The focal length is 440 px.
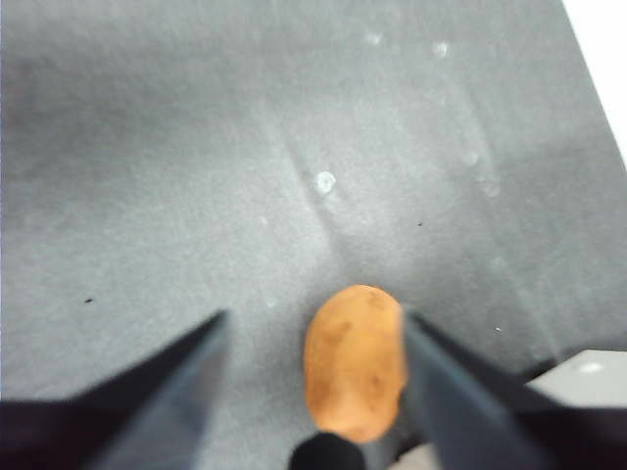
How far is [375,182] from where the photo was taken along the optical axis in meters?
0.342

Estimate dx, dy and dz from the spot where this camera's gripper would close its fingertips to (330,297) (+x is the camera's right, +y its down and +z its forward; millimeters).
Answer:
(7, 19, 175)

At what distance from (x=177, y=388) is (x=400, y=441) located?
262mm

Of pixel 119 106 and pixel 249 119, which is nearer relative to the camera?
pixel 119 106

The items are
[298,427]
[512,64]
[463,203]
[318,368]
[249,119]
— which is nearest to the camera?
[318,368]

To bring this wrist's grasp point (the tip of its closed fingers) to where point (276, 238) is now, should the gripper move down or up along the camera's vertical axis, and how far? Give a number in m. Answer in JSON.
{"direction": "up", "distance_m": 0.023}

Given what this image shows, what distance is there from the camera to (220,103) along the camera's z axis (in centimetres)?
30.1

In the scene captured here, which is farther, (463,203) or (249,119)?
(463,203)

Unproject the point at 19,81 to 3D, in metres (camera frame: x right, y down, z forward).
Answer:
(-0.173, -0.087, 0.253)

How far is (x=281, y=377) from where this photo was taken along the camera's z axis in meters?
0.285

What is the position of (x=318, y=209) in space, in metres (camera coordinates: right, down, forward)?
(-0.002, -0.018, 0.317)

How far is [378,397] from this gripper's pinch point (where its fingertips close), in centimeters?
14.2

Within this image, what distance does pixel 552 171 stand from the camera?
1.401ft

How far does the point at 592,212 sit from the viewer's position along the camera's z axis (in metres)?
0.441

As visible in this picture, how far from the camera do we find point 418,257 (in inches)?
13.61

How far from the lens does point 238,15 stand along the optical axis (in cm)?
32.0

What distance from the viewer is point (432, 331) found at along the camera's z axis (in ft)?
0.374

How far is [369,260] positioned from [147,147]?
170mm

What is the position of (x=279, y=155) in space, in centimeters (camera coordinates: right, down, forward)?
(-2.9, -5.6, 31.2)

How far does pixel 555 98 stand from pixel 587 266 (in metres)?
0.172

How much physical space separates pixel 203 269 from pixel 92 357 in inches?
3.01

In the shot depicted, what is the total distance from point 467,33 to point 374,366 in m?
0.326

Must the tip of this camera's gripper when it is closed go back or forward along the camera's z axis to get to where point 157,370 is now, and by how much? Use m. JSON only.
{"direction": "back", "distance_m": 0.043}

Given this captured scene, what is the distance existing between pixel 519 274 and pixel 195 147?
0.288 m

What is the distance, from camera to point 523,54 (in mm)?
442

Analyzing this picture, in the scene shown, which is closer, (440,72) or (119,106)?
(119,106)

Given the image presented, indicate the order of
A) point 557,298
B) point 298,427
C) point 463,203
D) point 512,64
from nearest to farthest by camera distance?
point 298,427 < point 463,203 < point 557,298 < point 512,64
